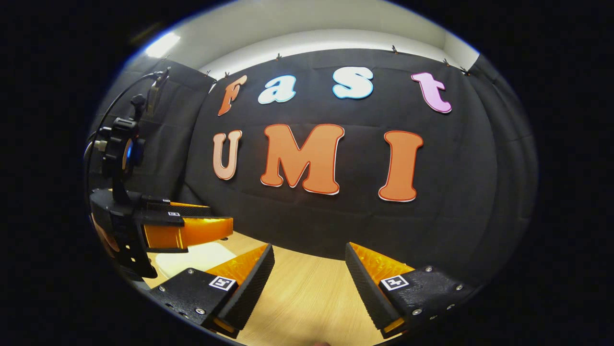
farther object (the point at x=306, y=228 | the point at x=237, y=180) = point at x=237, y=180
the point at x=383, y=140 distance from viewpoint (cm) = 51.4
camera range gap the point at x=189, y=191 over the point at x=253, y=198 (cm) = 17.9
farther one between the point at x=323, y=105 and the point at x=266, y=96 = point at x=266, y=96
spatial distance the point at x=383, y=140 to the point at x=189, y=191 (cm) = 126.5
